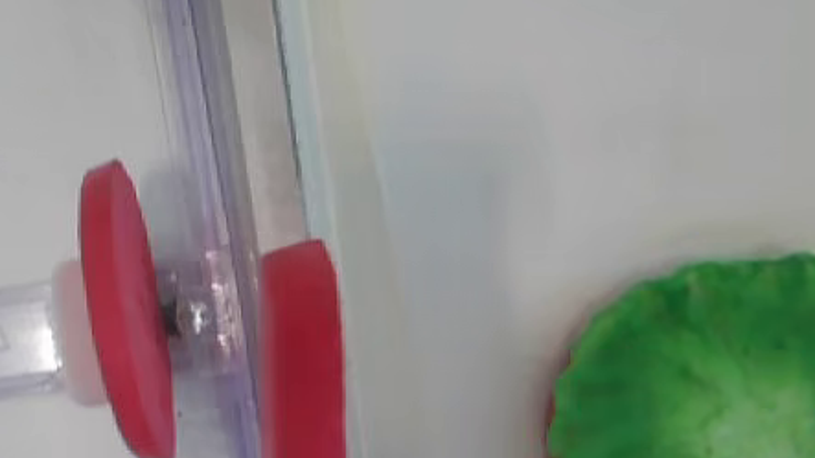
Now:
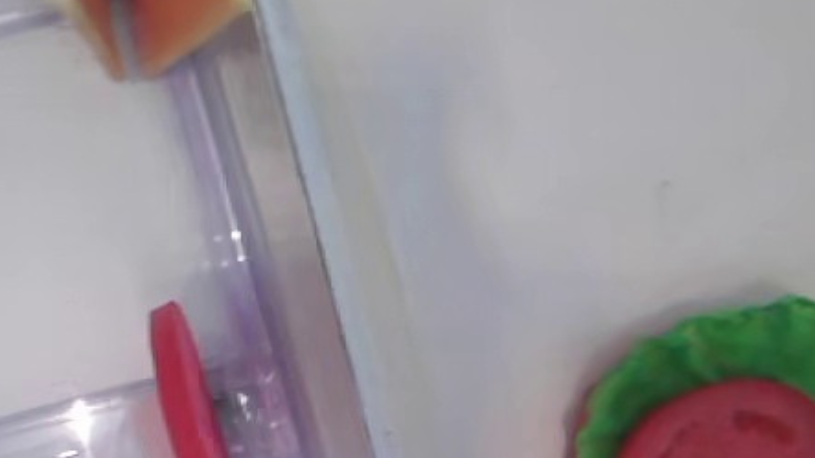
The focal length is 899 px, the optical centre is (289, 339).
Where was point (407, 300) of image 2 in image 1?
[386, 219]
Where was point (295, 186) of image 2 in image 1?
[277, 79]
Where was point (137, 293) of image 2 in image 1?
hidden
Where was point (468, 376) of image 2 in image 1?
[445, 310]
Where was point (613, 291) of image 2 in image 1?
[612, 233]
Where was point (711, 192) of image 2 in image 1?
[728, 135]
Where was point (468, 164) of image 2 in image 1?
[466, 76]
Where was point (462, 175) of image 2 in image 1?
[459, 87]
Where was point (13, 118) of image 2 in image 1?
out of view
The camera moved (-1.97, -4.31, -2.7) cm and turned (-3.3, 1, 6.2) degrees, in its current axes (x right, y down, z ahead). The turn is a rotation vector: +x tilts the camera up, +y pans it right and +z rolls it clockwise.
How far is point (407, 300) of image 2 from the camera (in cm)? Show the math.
In image 1: (386, 219)
Lens distortion: small
Without the rotation = (386, 219) rotated by (3.3, -1, -6.2) degrees = (355, 157)
Shift in y = 157 - 300 = -143 px
Pixels from centre = 157 - 339 = -182 px
Depth = (focal length * move down - pixels from centre * move ahead) / shift = (899 * (-4.31) - (-182) * (-2.7)) / (-143) = (-3874.69 - 491.4) / (-143) = -4366.09 / (-143) = 30.5 cm
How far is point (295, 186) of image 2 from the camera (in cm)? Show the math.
In image 1: (277, 79)
Lens distortion: small
Without the rotation = (277, 79) rotated by (3.3, -1, -6.2) degrees = (230, 26)
Shift in y = 26 - 186 = -160 px
Pixels from centre = 26 - 339 = -313 px
Depth = (focal length * move down - pixels from centre * move ahead) / shift = (899 * (-4.31) - (-313) * (-2.7)) / (-160) = (-3874.69 - 845.1) / (-160) = -4719.79 / (-160) = 29.5 cm
